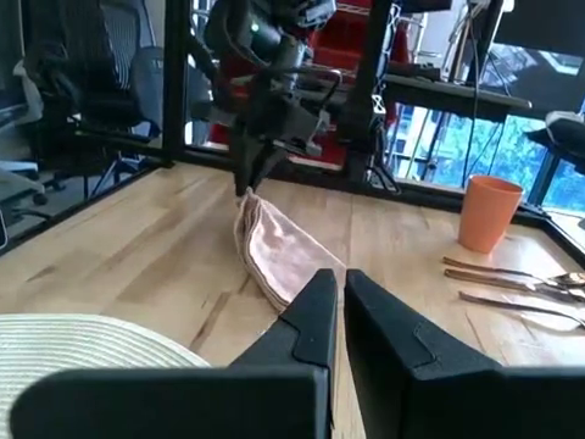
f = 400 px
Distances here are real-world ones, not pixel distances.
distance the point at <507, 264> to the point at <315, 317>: 57.4 cm
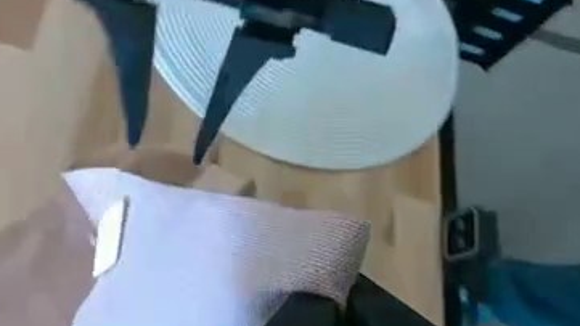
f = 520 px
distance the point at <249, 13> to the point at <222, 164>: 23.8 cm
